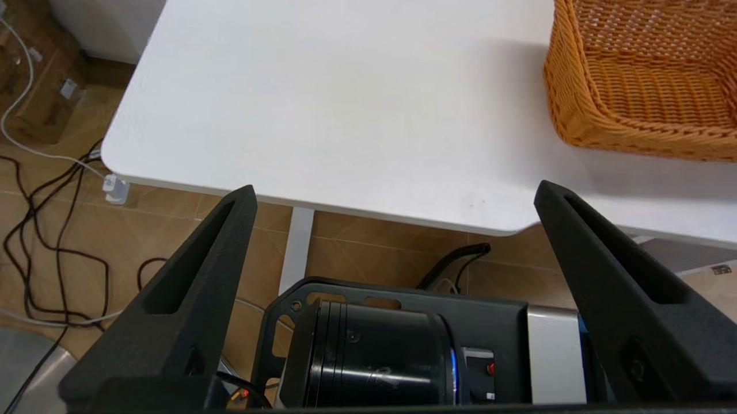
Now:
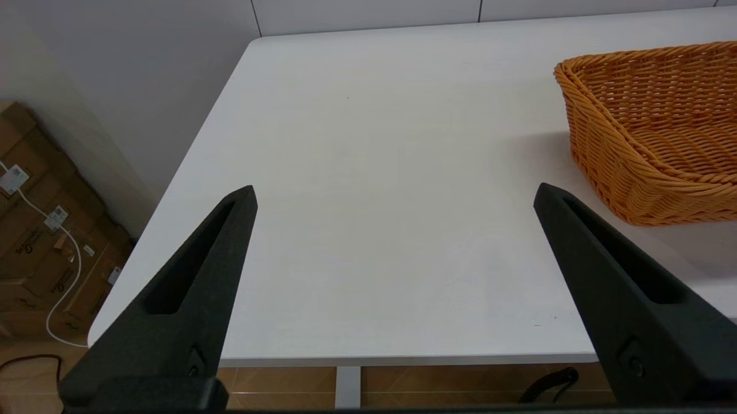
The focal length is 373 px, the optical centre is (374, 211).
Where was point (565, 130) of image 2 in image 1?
[545, 44]
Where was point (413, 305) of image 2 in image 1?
[381, 174]
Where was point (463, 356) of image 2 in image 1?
[411, 218]
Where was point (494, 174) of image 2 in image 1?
[472, 74]
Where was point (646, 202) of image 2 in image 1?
[580, 129]
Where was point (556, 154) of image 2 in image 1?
[530, 66]
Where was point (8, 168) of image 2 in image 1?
out of view
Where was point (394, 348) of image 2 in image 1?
[361, 204]
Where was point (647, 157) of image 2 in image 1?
[593, 93]
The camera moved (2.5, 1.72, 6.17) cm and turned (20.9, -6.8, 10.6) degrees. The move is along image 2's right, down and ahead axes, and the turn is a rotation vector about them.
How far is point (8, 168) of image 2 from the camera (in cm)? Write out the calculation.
In image 1: out of view, so can't triangulate
Estimated depth ≈ 74.1 cm
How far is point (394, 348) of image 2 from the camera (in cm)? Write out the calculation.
In image 1: (361, 204)
Lens distortion: small
Without the rotation = (361, 204) rotated by (-20.9, 6.8, -10.6) degrees = (418, 343)
Shift in x = 418 − 394 = 24 px
Pixels from centre = 418 − 374 = 44 px
Depth = (focal length × move right − pixels from centre × move ahead) ÷ shift = (373 × 2.5 − 44 × 6.17) ÷ 24 = (932.5 − 271.48) ÷ 24 = 661.02 ÷ 24 = 27.5 cm
